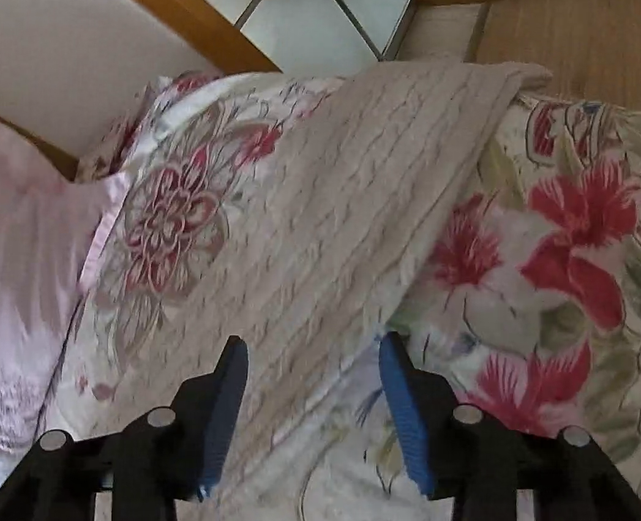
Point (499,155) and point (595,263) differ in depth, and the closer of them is point (595,263).
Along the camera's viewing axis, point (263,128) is 0.201 m out.
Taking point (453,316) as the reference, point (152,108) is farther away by 0.193 m.
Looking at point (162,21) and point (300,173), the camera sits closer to point (300,173).
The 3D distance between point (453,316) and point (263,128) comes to 0.147 m.
